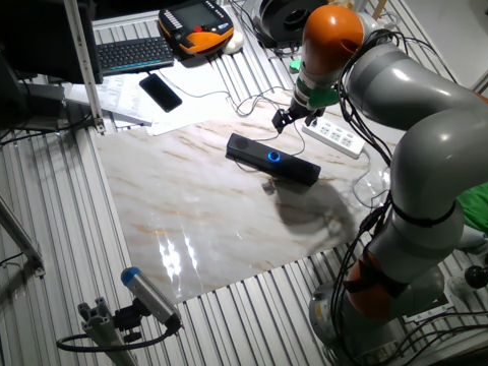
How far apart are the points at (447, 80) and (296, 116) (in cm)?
48.4
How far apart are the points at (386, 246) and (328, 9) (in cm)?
49.7
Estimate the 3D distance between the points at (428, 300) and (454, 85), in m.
0.45
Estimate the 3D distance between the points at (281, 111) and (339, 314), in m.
0.55
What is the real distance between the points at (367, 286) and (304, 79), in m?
0.50
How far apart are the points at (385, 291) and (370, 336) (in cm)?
28.6
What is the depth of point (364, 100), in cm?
86.7
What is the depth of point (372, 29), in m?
1.00
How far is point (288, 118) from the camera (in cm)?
127.1
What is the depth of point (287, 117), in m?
1.27
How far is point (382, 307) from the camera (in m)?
0.95
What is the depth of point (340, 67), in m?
1.02
